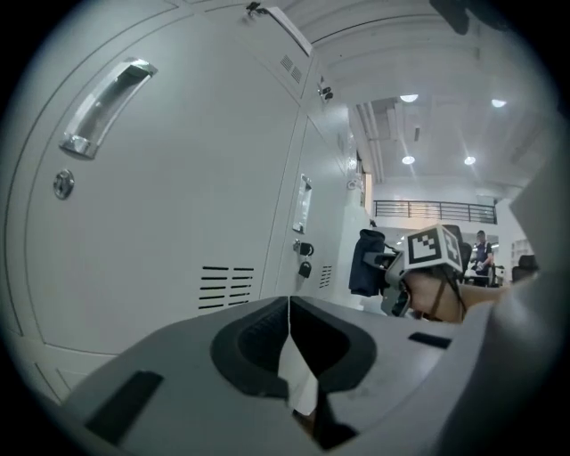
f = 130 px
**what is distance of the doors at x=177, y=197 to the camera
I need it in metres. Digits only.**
0.098

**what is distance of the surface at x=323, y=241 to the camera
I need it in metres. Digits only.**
0.332

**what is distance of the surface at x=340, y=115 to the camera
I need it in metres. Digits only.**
0.433

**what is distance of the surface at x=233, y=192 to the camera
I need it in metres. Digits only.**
0.142

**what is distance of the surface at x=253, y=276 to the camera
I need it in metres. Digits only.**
0.169

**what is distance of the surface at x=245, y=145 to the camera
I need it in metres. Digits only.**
0.145

